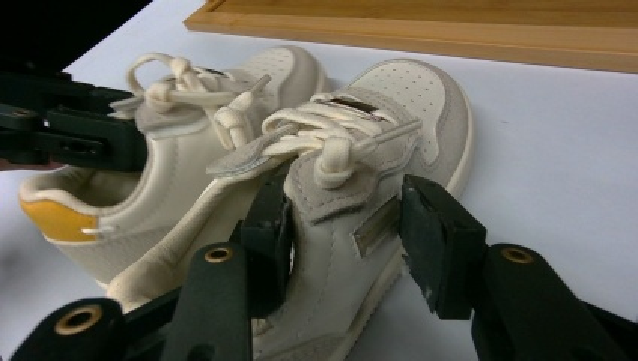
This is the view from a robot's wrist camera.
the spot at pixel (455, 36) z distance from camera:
7.4 inches
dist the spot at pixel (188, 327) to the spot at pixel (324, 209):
1.7 inches
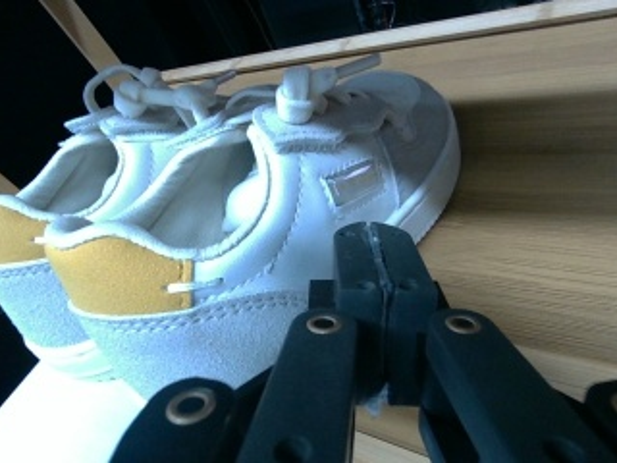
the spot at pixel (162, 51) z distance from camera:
53.7 inches
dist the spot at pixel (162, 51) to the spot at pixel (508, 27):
53.6 inches
